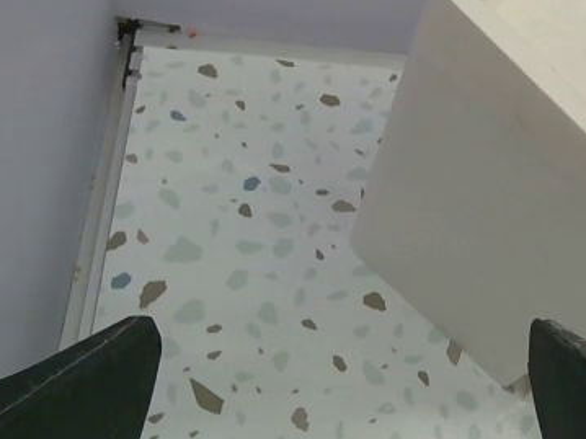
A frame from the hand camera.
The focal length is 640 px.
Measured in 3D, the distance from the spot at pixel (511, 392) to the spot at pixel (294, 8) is 40.2 cm.
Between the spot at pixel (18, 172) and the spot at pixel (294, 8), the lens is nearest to the spot at pixel (18, 172).
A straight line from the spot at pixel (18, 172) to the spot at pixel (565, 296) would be 35.9 cm long.
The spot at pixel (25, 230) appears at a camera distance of 46.3 cm.
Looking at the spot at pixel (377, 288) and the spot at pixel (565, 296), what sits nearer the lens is the spot at pixel (565, 296).
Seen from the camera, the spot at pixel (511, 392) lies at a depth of 47.7 cm.
